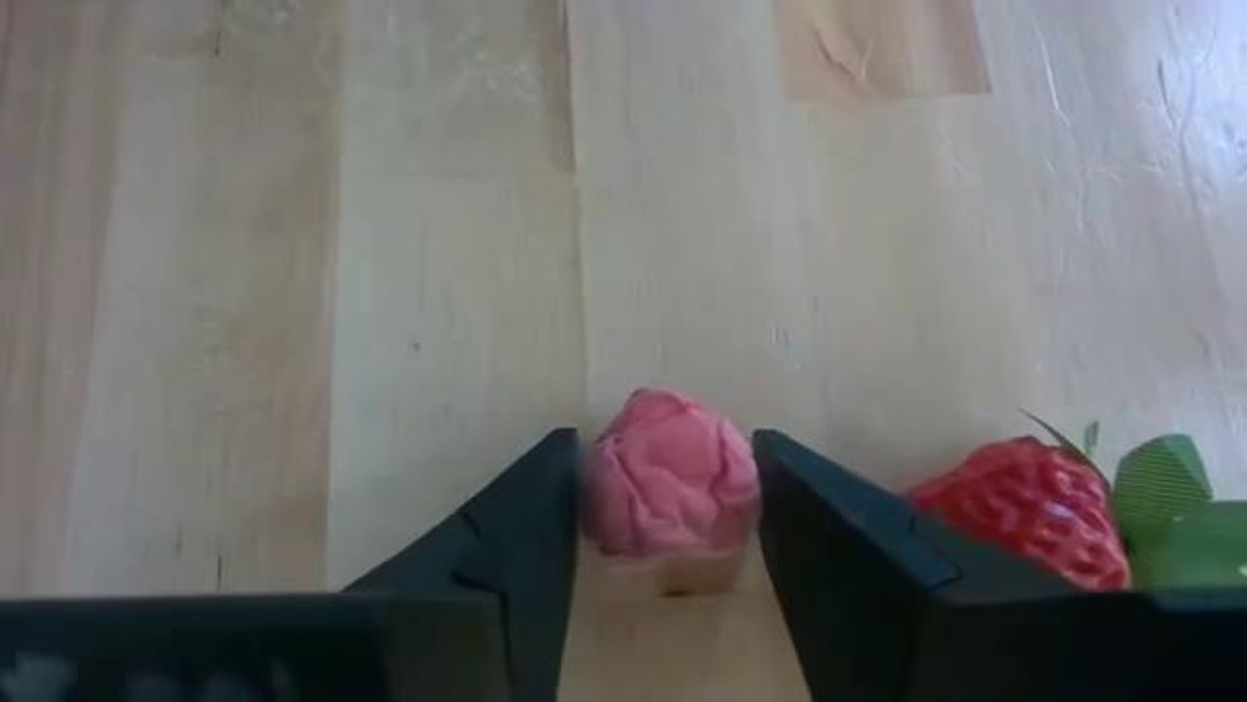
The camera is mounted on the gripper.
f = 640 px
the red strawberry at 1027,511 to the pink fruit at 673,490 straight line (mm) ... 50
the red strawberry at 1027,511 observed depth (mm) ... 88
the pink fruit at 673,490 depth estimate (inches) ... 4
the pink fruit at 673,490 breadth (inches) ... 1
